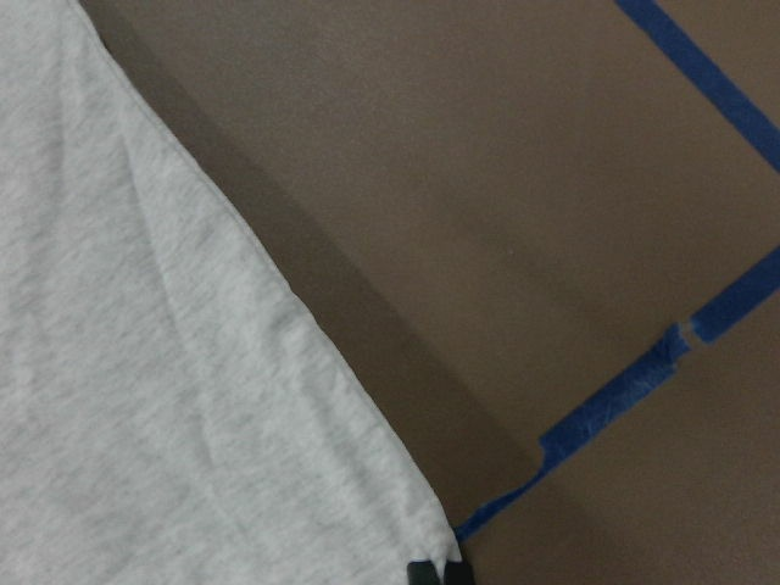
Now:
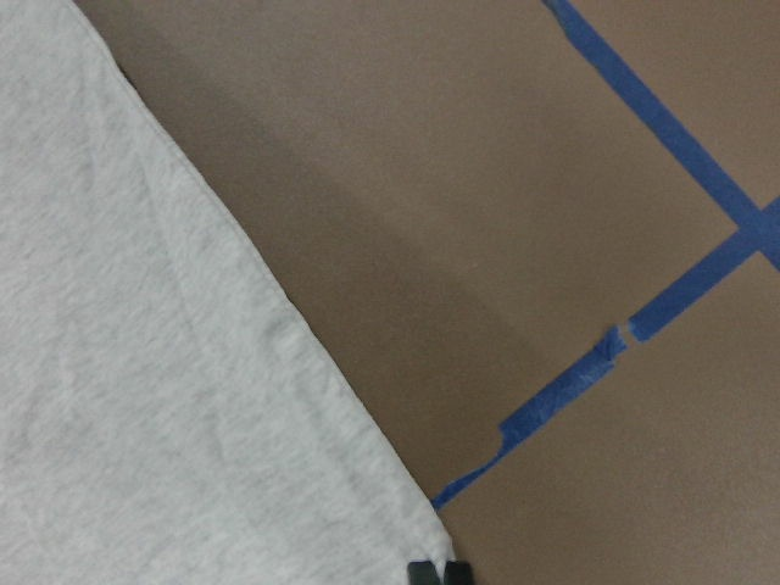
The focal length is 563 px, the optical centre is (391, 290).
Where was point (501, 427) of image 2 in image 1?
[542, 440]
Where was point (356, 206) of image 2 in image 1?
[372, 189]
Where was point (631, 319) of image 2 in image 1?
[694, 317]
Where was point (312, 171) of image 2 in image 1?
[323, 149]
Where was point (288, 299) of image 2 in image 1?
[293, 292]
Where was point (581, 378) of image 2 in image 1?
[635, 386]
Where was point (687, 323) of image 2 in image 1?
[758, 322]
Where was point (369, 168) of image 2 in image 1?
[388, 147]
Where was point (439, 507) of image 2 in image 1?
[468, 534]
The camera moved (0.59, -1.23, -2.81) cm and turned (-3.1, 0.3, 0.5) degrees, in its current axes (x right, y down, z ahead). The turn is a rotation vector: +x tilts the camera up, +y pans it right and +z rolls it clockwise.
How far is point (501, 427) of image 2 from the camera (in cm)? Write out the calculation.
In image 1: (542, 440)
Lens distortion: small
With the camera's turn undone = (542, 440) rotated by (3.1, -0.3, -0.5) degrees = (538, 406)
Shift in x = 538 - 501 = 37 px
Pixels from centre = 538 - 391 = 147 px
Depth = (focal length · move right - pixels from centre · move ahead) / shift = (563 · 0.59 - 147 · (-2.81)) / 37 = (332.17 - (-413.07)) / 37 = 745.24 / 37 = 20.1 cm
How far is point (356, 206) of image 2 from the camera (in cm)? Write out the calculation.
In image 1: (372, 189)
Lens distortion: small
With the camera's turn undone = (372, 189) rotated by (3.1, -0.3, -0.5) degrees = (368, 157)
Shift in y = 157 - 206 = -49 px
Pixels from centre = 157 - 290 = -133 px
Depth = (focal length · move down - pixels from centre · move ahead) / shift = (563 · (-1.23) - (-133) · (-2.81)) / (-49) = (-692.49 - 373.73) / (-49) = -1066.22 / (-49) = 21.8 cm
